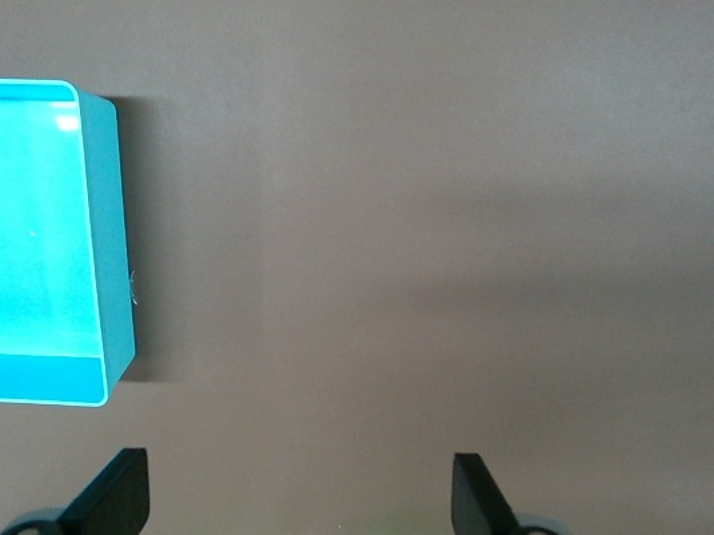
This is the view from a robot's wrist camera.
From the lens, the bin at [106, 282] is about 520 mm away.
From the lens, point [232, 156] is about 565 mm away.
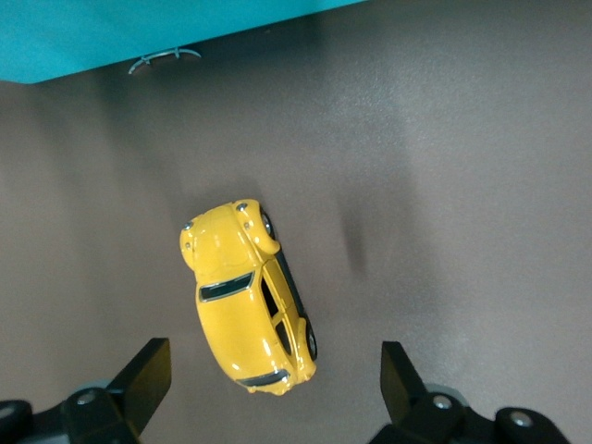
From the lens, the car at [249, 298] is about 166 mm away.
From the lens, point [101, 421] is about 92 mm away.
